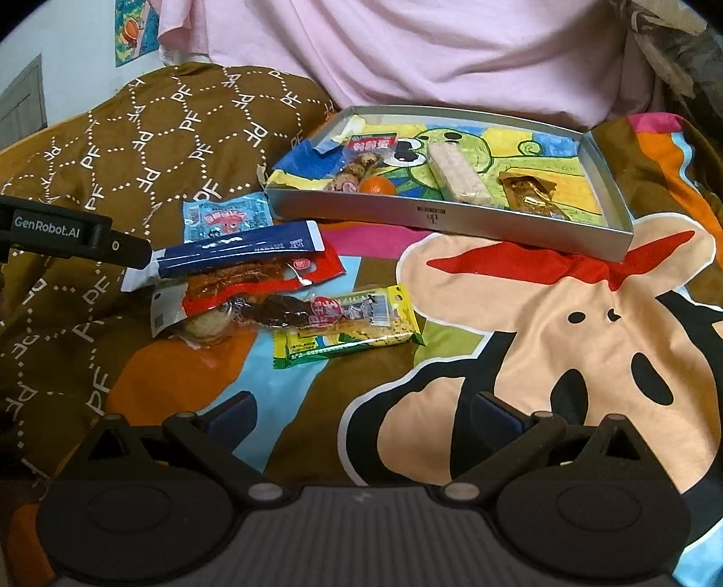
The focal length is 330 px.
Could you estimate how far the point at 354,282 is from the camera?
0.275 metres

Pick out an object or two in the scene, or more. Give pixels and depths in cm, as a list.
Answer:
- yellow bar packet (353, 334): 24.2 cm
- pale bar (456, 174): 28.6 cm
- red-labelled packet (368, 151): 37.1 cm
- soft cartoon bedspread (565, 338): 21.3 cm
- shallow grey box (452, 217): 26.6 cm
- gold-wrapped snack (529, 194): 28.2 cm

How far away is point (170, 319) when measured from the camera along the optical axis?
0.739ft

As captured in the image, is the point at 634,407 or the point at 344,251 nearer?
the point at 634,407

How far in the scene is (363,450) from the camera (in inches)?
6.72

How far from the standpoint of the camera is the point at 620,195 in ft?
0.800

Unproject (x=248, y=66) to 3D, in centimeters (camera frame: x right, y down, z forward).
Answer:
(-18.0, -38.6, 39.4)

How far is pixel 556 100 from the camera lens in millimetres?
389

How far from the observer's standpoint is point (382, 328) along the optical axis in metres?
0.244

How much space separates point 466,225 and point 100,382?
0.313m

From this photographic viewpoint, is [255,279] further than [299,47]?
No

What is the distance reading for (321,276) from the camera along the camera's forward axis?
271 mm

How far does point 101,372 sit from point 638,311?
0.408 m

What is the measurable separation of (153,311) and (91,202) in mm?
202

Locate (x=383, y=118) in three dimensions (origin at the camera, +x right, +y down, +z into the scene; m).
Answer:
(0.030, -0.294, 0.443)

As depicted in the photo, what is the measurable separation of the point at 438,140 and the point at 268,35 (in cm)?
36.4

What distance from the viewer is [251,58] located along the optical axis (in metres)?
0.438

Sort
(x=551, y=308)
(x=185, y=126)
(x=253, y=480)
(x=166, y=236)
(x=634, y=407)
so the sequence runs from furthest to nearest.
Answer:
(x=185, y=126), (x=166, y=236), (x=551, y=308), (x=634, y=407), (x=253, y=480)
